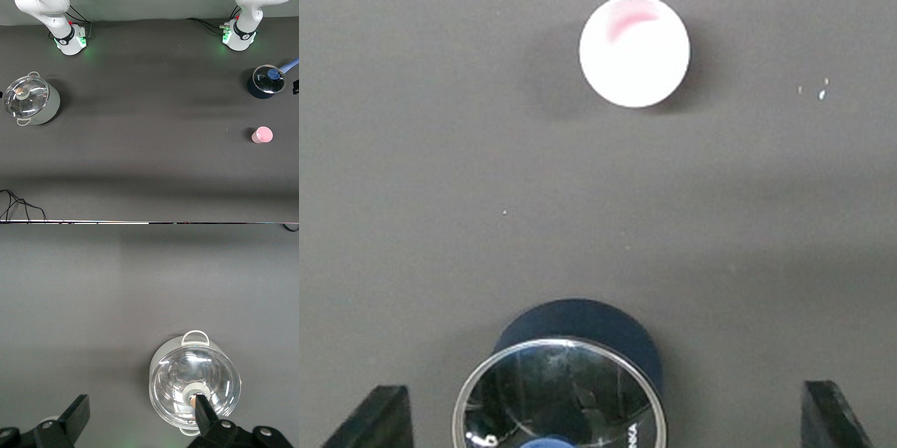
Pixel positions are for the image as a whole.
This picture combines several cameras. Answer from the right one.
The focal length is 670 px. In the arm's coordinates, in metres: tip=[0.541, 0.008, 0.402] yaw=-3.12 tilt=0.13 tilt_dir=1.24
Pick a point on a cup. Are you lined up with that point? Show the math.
Cup: pixel (632, 52)
Going straight down, the gripper lands at: (659, 149)
Error right in the picture ≈ -0.019 m
Error up in the picture ≈ 0.081 m
Picture right, in the arm's axes = (cos(yaw), sin(yaw)) = (cos(-3.12), sin(-3.12)) = (-1.000, -0.022)
Picture up, in the arm's axes = (-sin(yaw), cos(yaw)) = (0.022, -1.000)
Move = error right * picture right + error up * picture up = -0.019 * (-1.000, -0.022) + 0.081 * (0.022, -1.000) = (0.021, -0.081) m
Target = tip + move = (0.541, 0.008) + (0.021, -0.081) = (0.562, -0.073) m
Length of the move = sqrt(0.021^2 + (-0.081)^2) = 0.084 m
Lined up (within 0.02 m)? 0.084 >= 0.02, so no
